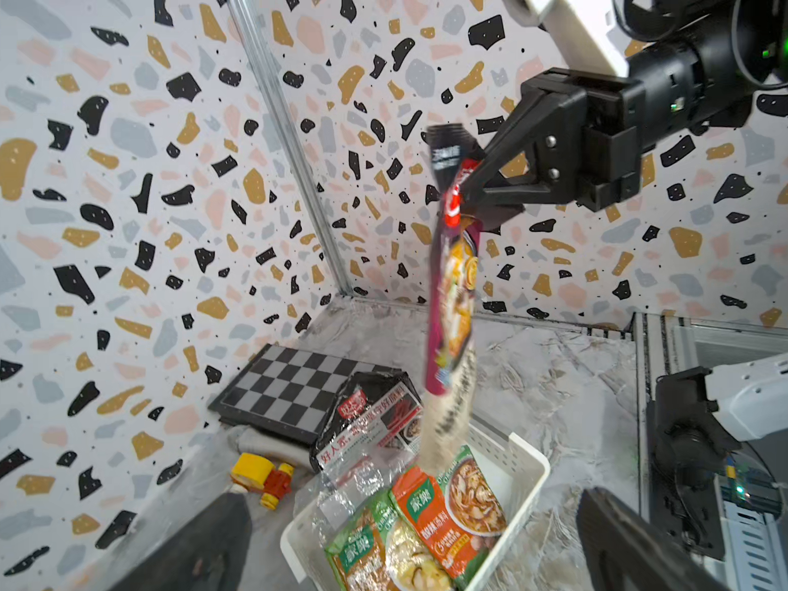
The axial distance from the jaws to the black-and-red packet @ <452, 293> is 0.16 m.
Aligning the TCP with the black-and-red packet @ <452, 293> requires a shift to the right.
